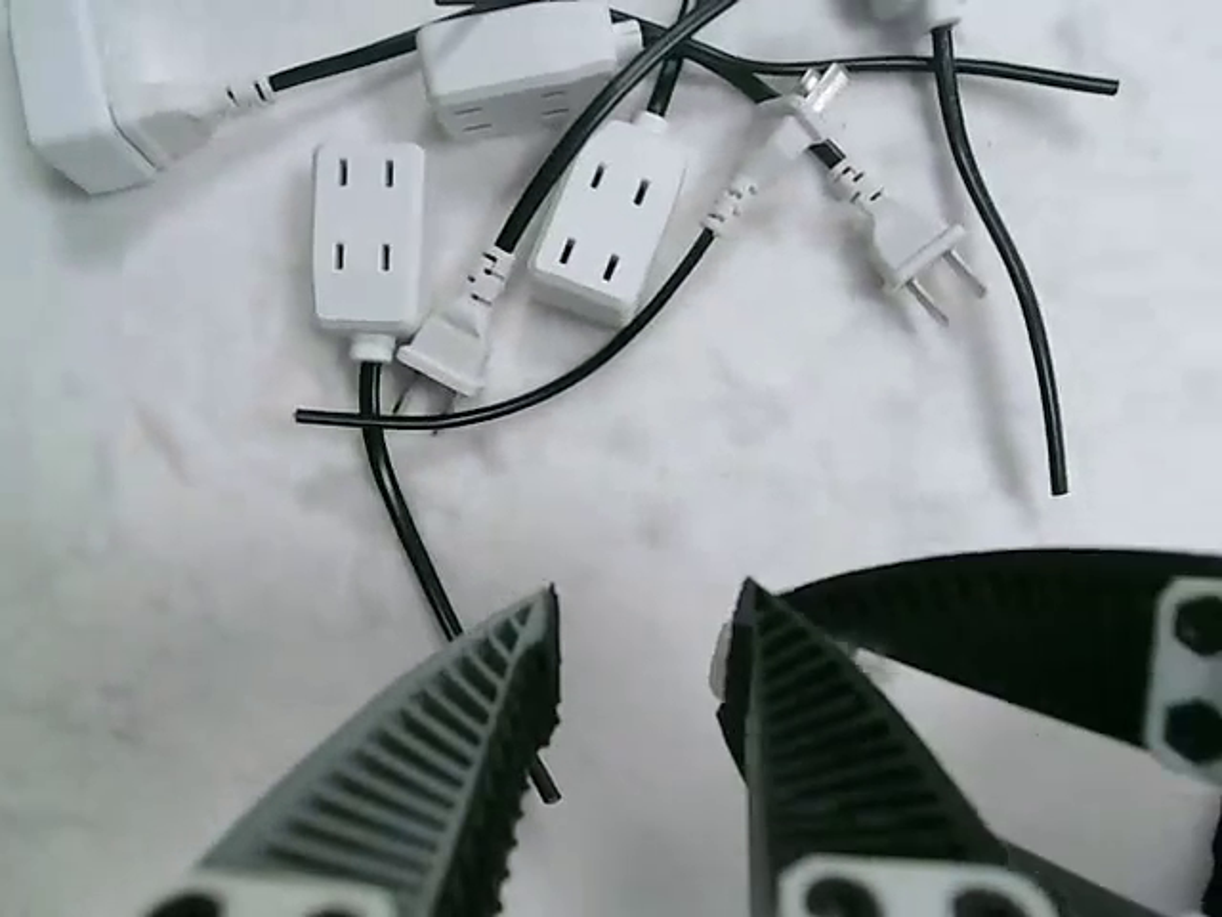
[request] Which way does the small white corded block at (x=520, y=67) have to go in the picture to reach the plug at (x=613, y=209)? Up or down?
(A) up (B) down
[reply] (B)
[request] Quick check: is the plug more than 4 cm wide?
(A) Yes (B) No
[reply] (B)
